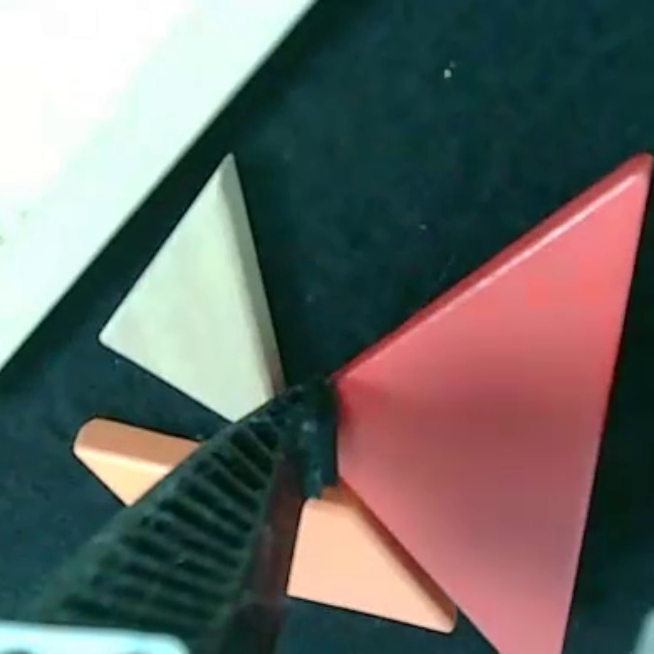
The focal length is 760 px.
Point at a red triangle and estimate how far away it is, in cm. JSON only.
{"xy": [525, 358], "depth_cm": 10.9}
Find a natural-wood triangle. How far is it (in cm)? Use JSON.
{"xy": [198, 307], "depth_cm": 11.5}
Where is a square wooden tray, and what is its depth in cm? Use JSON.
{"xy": [91, 223], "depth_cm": 10.6}
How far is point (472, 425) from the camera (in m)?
0.117
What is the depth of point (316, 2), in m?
0.091
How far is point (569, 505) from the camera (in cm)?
12.3
